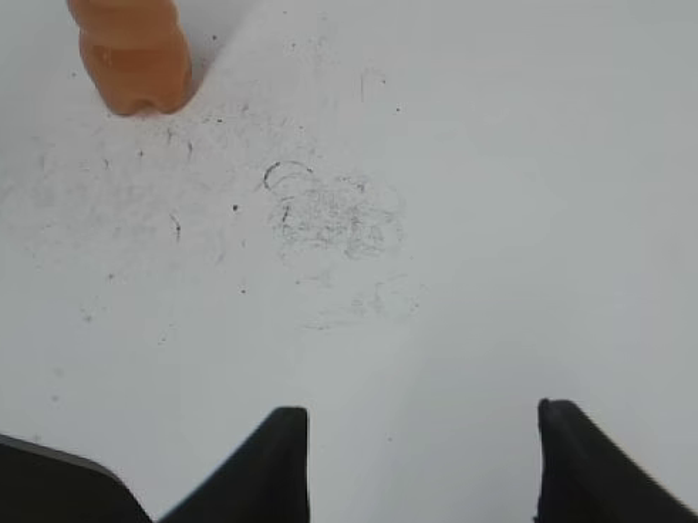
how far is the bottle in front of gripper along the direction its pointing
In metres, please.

0.319 meters

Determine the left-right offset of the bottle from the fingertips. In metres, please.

left 0.155 meters

